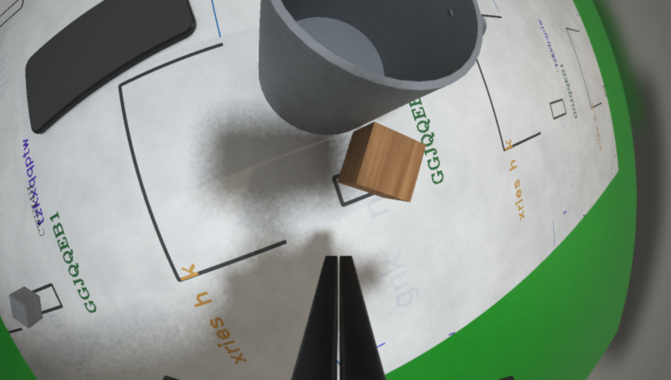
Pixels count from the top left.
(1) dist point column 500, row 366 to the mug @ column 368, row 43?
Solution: About 205.3 cm apart.
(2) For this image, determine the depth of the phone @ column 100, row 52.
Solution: Estimated at 12.0 cm.
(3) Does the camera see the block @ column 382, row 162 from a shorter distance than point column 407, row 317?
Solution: yes
